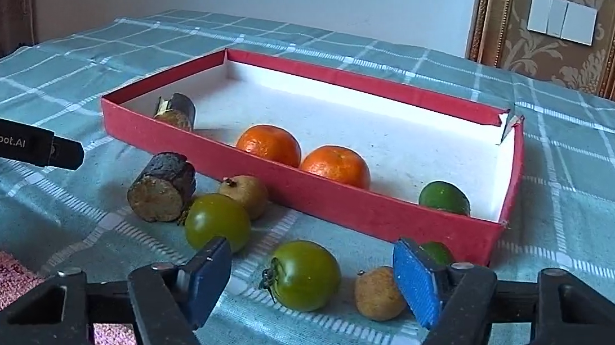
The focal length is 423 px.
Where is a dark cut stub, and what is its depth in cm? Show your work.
Position in the image: (178, 110)
Opposite edges: (157, 103), (195, 115)
Size in the image = sqrt((195 - 157)^2 + (115 - 103)^2) = 40 px
True size: about 3.1 cm
Depth = focal length * true size / size in the image = 423 * 3.1 / 40 = 32.8 cm
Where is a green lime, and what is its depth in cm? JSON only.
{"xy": [444, 196], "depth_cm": 23.9}
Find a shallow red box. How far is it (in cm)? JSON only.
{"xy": [300, 190], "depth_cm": 25.5}
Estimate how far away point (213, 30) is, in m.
0.67
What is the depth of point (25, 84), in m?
0.42
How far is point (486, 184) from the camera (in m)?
0.31
